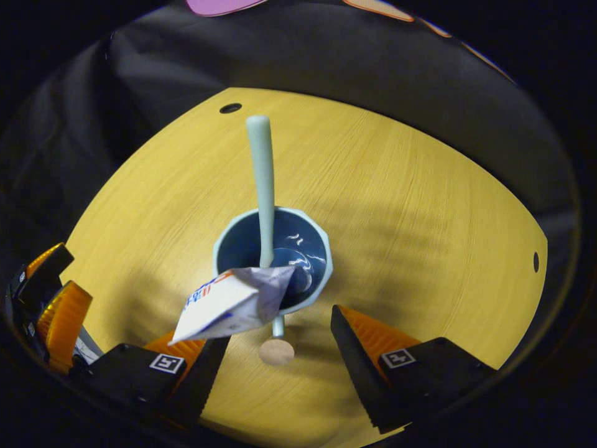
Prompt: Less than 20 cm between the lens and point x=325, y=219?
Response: nope

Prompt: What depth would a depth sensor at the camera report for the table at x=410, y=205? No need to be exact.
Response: around 26 cm

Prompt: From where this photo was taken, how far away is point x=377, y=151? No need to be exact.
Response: around 31 cm

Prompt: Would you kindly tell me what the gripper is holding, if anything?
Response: It doesn't appear to be holding anything.

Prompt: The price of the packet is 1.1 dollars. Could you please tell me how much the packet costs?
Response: 1.1 dollars

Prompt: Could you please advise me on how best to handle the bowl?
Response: Grip it gently and keep it level.

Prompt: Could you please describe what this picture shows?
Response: A wide-angle view from a gripper's camera shows a blue bowl on a yellowish wooden table, with a pale green stick-like utensil and a white packet at the bowl, and dark fabric around the table.

